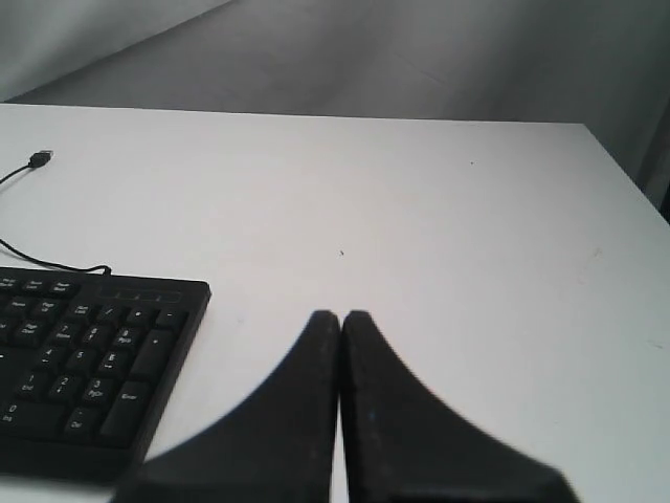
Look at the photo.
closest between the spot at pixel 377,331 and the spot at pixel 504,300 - The spot at pixel 377,331.
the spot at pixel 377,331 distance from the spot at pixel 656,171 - 0.934 meters.
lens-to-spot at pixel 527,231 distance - 0.441 meters.
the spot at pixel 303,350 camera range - 0.094 meters.
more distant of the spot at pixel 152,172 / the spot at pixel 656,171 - The spot at pixel 656,171.
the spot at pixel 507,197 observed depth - 0.486 meters.
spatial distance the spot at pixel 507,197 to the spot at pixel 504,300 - 0.148 meters.
